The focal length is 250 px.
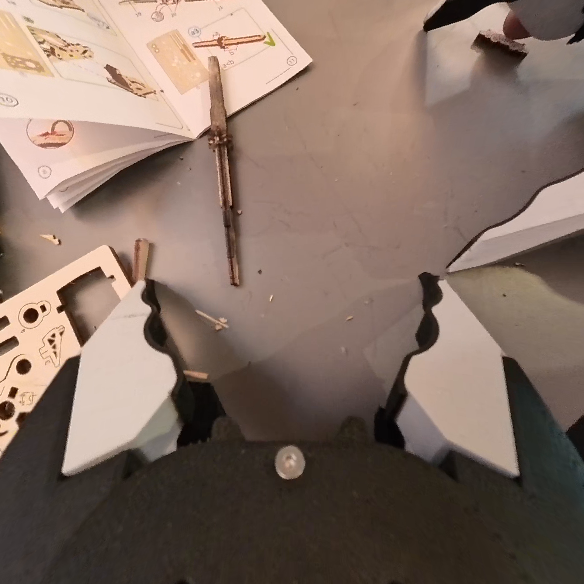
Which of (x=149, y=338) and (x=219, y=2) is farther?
(x=219, y=2)

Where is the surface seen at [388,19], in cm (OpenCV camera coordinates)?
(6.3, -17.7, 16.0)

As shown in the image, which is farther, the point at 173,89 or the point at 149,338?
the point at 173,89

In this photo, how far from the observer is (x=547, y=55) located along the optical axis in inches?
6.13

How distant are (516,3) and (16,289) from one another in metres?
0.315

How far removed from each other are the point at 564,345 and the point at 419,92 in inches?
6.70

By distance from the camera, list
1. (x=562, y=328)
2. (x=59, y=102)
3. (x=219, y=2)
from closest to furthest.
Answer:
(x=59, y=102), (x=562, y=328), (x=219, y=2)

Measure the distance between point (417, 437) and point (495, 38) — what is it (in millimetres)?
236

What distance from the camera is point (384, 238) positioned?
5.61 inches

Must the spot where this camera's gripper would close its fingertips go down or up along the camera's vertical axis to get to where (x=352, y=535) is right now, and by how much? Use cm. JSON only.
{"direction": "down", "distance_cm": 5.6}

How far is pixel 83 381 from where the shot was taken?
69mm

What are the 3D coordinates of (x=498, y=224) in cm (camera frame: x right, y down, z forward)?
(9.6, -3.1, 11.4)

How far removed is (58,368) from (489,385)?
0.611 feet

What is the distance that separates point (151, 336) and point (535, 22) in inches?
9.89

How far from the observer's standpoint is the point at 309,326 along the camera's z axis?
13.6 cm

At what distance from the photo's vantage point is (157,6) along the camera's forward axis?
0.512 ft

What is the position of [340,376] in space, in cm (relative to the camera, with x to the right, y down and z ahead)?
(2.6, 4.6, 13.3)

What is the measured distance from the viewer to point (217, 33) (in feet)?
0.513

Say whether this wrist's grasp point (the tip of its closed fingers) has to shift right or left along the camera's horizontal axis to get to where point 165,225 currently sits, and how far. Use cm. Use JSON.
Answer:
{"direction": "left", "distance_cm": 7.4}

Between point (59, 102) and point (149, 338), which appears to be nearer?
point (149, 338)

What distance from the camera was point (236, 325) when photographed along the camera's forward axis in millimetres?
137

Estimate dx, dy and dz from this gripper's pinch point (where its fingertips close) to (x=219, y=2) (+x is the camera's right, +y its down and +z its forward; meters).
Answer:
(-0.047, -0.173, 0.008)

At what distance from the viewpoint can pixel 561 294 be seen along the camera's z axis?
0.451 ft

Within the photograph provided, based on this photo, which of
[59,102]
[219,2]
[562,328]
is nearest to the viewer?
[59,102]

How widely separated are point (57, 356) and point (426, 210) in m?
0.218

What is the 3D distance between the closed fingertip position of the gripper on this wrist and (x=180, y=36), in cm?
16.1

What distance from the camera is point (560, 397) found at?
0.429 feet
